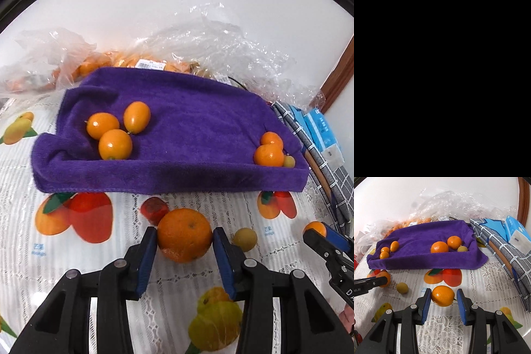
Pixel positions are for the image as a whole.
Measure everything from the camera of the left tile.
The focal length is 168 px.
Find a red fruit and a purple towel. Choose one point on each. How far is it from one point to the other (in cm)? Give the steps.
Red fruit: pixel (154, 209), depth ≈ 13.4 cm
Purple towel: pixel (187, 114), depth ≈ 23.0 cm
Offset across the image ≈ 12.9 cm
Depth offset = 23.0 - 13.4 = 9.6 cm
Total distance = sqrt(offset across the image^2 + depth offset^2) = sqrt(12.9^2 + 9.6^2) = 16.1 cm
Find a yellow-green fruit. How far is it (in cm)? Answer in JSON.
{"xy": [245, 239], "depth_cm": 14.4}
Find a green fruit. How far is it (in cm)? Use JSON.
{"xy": [289, 160], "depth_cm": 22.4}
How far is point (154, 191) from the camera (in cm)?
15.3
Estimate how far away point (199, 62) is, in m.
0.293
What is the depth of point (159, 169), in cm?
13.5
